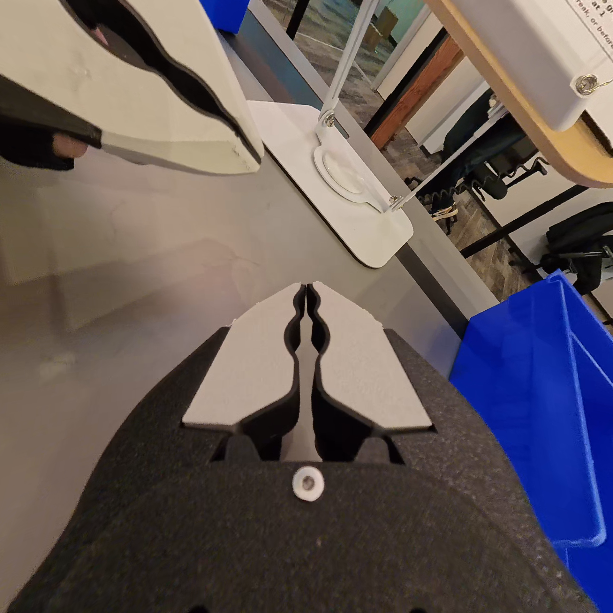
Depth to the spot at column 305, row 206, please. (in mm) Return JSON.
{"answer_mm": 257}
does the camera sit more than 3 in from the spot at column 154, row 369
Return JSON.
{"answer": true}
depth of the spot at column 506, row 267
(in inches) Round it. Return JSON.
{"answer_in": 125}
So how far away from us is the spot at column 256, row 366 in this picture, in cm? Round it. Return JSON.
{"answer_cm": 8}
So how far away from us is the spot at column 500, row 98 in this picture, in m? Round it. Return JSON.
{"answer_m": 0.18}
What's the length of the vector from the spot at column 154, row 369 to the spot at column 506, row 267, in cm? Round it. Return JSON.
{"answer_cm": 399}
